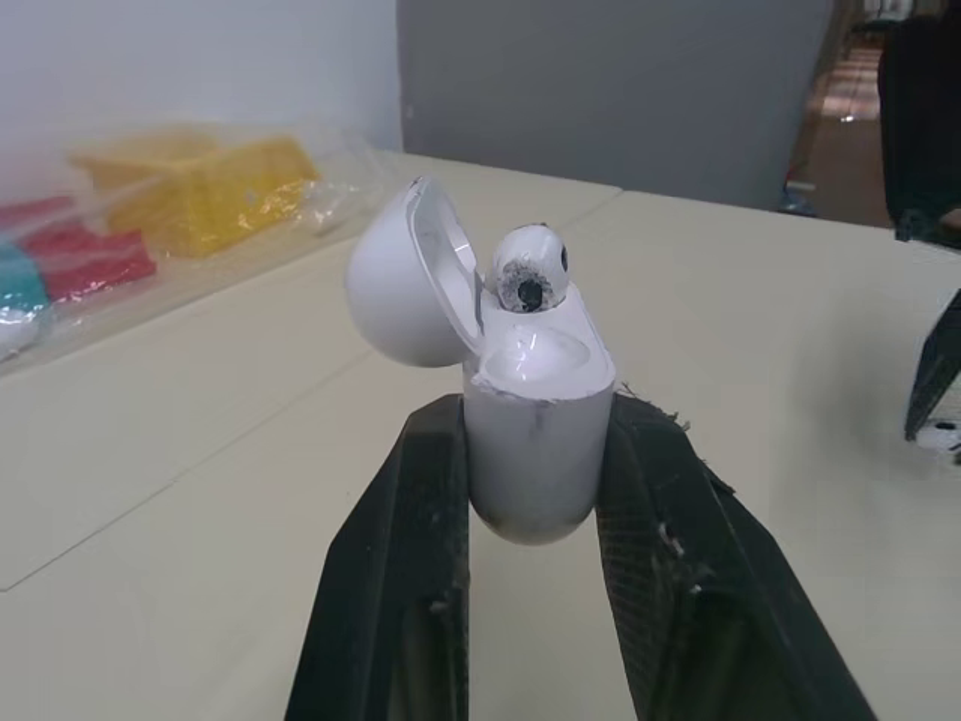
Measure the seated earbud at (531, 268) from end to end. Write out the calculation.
Actual size ≈ 1.0 cm
Edge pixels: (494, 268), (566, 268)
Apparent size = 566 - 494 = 72 px
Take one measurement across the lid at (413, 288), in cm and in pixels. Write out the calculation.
Actual size ≈ 2.2 cm
Edge pixels: (392, 202), (433, 365)
Apparent size = √((433 - 392)² + (365 - 202)²) = 168 px
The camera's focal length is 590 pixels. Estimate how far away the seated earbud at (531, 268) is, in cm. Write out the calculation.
Depth = focal length × actual size / apparent size = 590 × 1.0 / 72 = 8.2 cm
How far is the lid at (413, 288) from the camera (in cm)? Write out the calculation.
Depth = focal length × actual size / apparent size = 590 × 2.2 / 168 = 7.7 cm
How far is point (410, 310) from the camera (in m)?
0.071
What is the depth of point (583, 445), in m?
0.075
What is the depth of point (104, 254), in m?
0.411
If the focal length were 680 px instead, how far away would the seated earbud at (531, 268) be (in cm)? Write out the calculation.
Depth = focal length × actual size / apparent size = 680 × 1.0 / 72 = 9.4 cm
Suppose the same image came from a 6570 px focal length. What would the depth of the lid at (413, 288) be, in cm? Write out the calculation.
Depth = focal length × actual size / apparent size = 6570 × 2.2 / 168 = 86.0 cm
